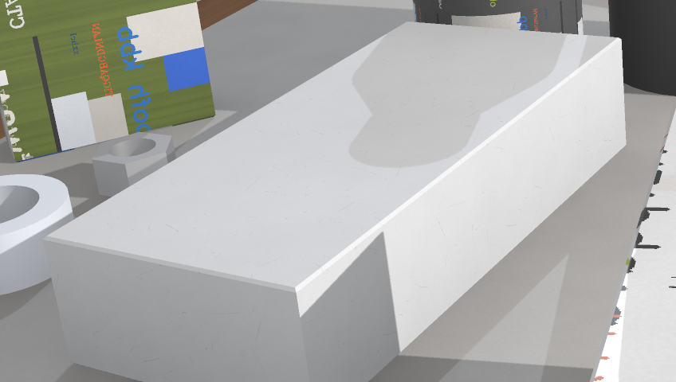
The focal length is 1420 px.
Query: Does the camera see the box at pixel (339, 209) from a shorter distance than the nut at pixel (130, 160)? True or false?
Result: True
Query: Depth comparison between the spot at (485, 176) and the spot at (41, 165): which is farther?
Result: I'd go with the spot at (41, 165).
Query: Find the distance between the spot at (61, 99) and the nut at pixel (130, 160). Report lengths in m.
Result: ~0.061 m
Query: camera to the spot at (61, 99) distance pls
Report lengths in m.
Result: Its depth is about 0.525 m.
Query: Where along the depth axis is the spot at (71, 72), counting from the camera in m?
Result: Maybe 0.523 m.
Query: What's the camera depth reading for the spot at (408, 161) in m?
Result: Roughly 0.384 m from the viewpoint.
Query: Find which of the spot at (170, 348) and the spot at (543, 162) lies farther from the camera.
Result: The spot at (543, 162) is the more distant one.
